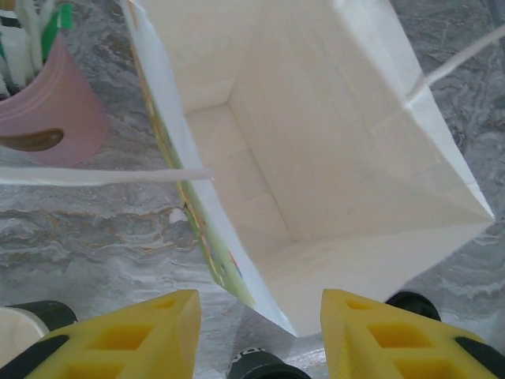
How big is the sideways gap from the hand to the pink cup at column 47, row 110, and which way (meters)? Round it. left 0.17
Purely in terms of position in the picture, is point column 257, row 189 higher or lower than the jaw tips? Higher.
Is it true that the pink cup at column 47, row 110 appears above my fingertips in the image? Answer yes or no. Yes.
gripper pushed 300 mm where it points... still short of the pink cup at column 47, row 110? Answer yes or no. No.
